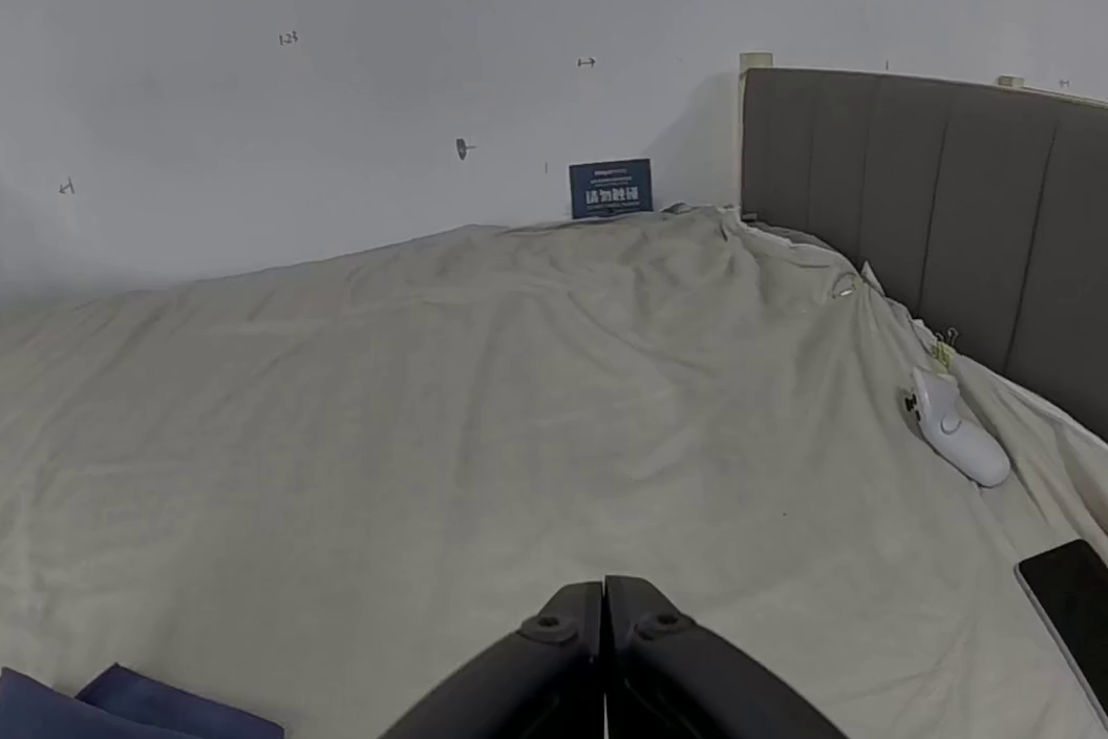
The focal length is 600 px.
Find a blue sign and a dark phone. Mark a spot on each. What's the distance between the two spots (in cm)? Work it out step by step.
Blue sign: pixel (603, 188), depth ~ 125.8 cm
Dark phone: pixel (1086, 579), depth ~ 31.3 cm
Gap across the image ~ 59.8 cm
Depth gap = 125.8 - 31.3 = 94.5 cm
Distance = sqrt(gap across the image**2 + depth gap**2) = sqrt(59.8**2 + 94.5**2) = 111.8 cm
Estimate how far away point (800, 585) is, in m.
0.367
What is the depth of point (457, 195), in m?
1.200
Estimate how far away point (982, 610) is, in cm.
32.1
